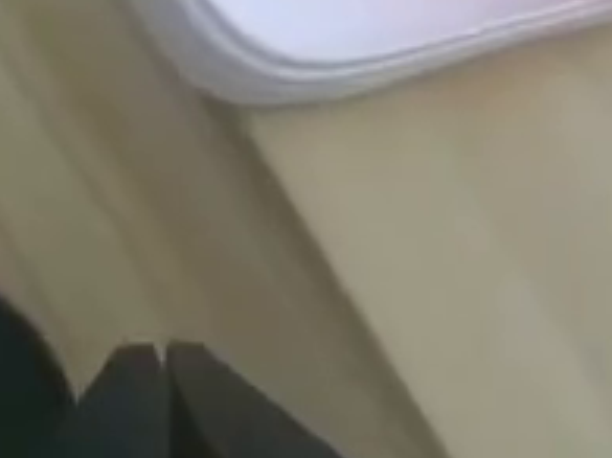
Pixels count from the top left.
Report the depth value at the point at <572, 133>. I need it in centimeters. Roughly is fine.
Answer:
approximately 31 centimeters
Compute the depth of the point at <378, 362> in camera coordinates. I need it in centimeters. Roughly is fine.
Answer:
approximately 26 centimeters
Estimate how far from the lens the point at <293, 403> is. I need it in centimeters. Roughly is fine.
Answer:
approximately 40 centimeters
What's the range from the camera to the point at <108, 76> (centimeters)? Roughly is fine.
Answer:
approximately 41 centimeters
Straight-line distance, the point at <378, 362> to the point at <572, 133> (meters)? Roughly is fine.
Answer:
approximately 0.09 meters
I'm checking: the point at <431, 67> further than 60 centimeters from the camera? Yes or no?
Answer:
no
